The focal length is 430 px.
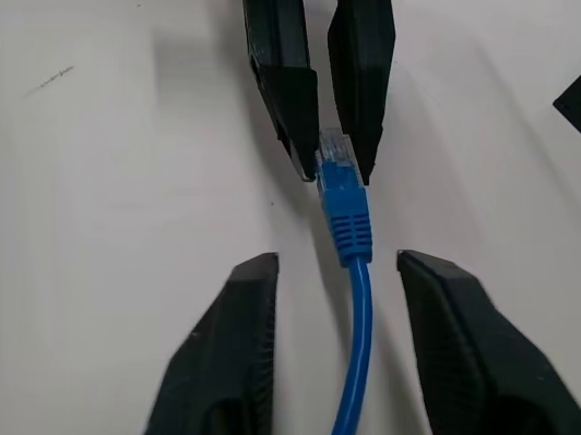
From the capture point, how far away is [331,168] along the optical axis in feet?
0.42

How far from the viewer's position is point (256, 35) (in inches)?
4.92

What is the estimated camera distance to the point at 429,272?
0.08m

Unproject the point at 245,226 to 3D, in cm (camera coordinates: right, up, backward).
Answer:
(-1.5, -0.3, -14.4)

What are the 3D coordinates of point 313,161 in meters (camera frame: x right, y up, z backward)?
(0.007, 0.017, -0.129)

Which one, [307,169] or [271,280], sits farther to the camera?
[307,169]

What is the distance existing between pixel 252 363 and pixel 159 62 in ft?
0.47

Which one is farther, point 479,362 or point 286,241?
point 286,241

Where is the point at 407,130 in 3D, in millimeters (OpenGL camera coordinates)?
(51, 38, -186)

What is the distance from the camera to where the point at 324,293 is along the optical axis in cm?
13.7

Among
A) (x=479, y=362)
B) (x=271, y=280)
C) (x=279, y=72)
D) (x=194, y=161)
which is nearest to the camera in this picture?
(x=479, y=362)

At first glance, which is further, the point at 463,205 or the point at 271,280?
the point at 463,205

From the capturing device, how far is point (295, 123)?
0.12 m

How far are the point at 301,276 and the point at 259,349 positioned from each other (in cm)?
7.0

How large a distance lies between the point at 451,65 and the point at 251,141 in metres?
0.12

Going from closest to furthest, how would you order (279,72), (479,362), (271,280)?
(479,362) → (271,280) → (279,72)

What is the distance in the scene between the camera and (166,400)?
0.06 metres

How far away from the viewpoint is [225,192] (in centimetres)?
14.9

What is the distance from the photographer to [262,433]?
70 millimetres

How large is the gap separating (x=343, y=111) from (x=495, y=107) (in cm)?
11.5

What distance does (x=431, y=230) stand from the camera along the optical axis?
0.526 ft

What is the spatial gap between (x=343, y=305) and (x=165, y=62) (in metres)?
0.12
